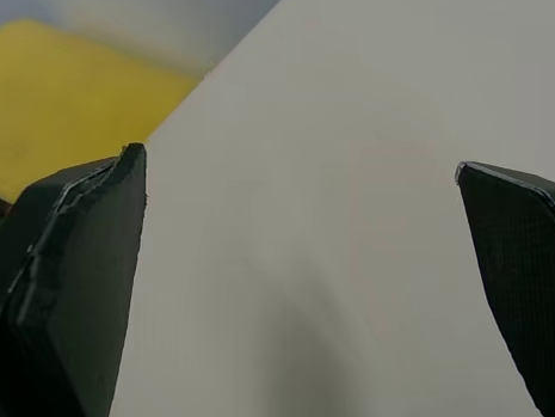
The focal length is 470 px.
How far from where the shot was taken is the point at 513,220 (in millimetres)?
78

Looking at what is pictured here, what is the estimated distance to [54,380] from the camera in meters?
0.06

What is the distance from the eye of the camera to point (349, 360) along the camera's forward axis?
14.3cm

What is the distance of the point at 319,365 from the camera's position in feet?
0.47

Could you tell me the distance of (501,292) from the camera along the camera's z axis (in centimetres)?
8.2

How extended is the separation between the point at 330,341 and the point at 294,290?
0.87 inches

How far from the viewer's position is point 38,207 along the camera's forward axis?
0.07 m

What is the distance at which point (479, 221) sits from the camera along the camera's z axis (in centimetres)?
9.2

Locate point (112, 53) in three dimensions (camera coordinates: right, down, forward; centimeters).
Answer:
(-29.5, -27.8, 83.7)

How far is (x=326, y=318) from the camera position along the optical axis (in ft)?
0.51

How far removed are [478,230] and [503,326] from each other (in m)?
0.02

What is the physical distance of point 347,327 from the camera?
0.495 feet

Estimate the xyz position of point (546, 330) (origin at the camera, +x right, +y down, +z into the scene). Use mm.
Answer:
(40, 18, 69)

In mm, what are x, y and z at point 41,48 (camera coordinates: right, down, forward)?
(-423, -286, 836)
